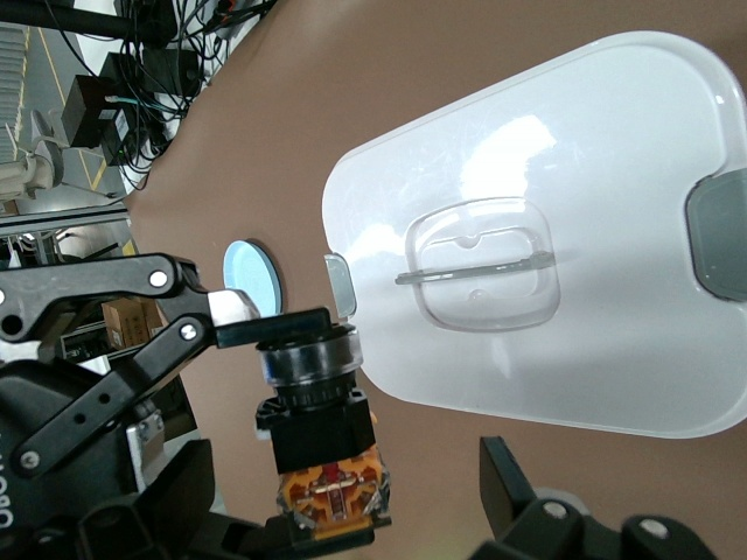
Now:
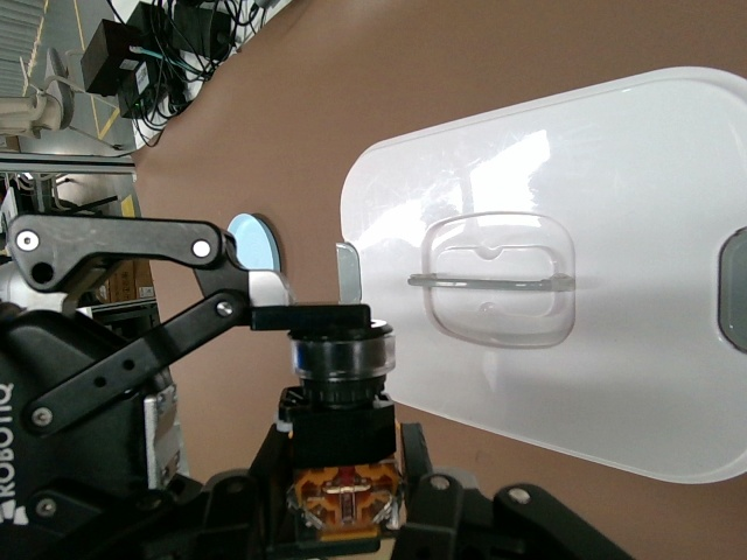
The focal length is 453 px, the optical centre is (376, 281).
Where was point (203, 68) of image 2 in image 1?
[178, 106]
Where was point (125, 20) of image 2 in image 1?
[97, 72]
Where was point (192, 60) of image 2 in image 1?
[166, 100]
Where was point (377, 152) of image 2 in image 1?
[349, 161]
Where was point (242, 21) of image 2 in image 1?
[208, 55]
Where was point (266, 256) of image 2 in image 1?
[265, 278]
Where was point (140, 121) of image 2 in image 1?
[126, 167]
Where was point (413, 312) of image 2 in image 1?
[407, 310]
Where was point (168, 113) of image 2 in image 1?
[151, 155]
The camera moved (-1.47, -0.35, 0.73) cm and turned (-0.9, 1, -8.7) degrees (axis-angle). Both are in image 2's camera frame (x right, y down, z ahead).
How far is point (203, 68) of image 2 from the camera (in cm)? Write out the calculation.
Match in image 1: (178, 106)
Lens distortion: small
With the camera's turn undone = (178, 106) rotated by (0.9, -1, 8.7) degrees = (197, 67)
Parallax in x = 197 - 203 = -6 px, too small to triangulate
Estimated depth ≈ 85.7 cm
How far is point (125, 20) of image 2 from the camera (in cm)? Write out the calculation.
Match in image 1: (97, 72)
Lens distortion: small
With the camera's turn undone = (97, 72) rotated by (0.9, -1, 8.7) degrees = (120, 20)
Parallax in x = 120 - 125 = -5 px, too small to triangulate
Estimated depth ≈ 106.6 cm
